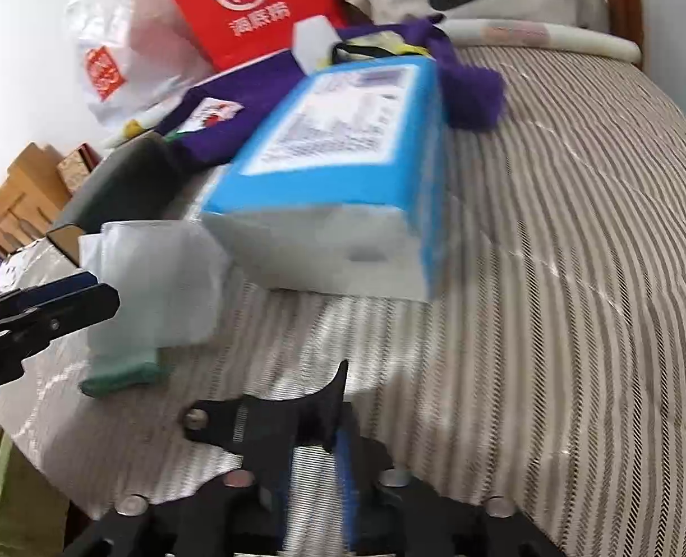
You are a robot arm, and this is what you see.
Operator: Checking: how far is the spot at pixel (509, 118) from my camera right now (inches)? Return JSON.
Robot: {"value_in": 8.7}
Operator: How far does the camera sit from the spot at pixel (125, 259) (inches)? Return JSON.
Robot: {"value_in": 6.9}
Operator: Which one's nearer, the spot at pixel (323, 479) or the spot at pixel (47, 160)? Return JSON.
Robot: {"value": "spot at pixel (323, 479)"}
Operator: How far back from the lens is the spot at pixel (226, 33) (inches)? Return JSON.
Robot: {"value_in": 16.9}
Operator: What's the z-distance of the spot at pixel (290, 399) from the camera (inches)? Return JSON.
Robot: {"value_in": 5.2}
